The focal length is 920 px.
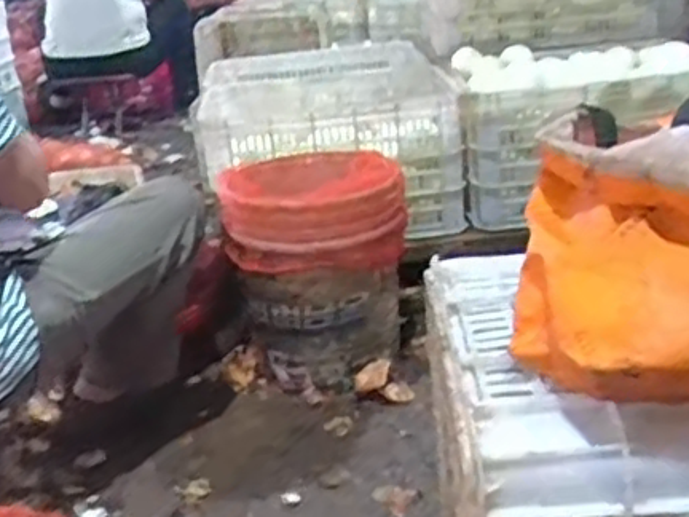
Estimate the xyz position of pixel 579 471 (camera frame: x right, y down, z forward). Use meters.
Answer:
(0.145, 0.132, 0.575)

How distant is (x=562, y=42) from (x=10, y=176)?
1.34 m

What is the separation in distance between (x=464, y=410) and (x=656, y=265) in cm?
15.2

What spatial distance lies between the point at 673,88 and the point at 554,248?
1.31 metres

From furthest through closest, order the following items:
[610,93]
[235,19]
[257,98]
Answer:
[235,19] > [257,98] > [610,93]

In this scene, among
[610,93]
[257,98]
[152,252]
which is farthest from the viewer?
[257,98]

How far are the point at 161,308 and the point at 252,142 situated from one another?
501mm

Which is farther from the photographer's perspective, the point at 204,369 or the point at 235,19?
the point at 235,19

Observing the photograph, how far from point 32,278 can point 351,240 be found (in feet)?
1.82

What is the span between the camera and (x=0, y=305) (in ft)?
3.77

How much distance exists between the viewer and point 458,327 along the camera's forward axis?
0.74 meters

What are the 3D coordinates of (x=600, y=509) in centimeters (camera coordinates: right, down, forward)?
(15.9, 15.7, 58.0)

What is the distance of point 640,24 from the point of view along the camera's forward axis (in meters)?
2.10

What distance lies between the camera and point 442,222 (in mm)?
1906

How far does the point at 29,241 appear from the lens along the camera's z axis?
1.63 meters

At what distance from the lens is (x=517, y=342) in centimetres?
65.9

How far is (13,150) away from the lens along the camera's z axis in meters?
1.20

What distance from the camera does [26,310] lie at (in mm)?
1165

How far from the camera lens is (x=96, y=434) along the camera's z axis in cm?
153.3

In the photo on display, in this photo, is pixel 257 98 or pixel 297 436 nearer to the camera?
pixel 297 436

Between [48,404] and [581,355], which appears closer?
[581,355]

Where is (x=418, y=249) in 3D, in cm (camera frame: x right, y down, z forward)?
(15.1, -1.8, 189.1)

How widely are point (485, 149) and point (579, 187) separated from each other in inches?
50.45
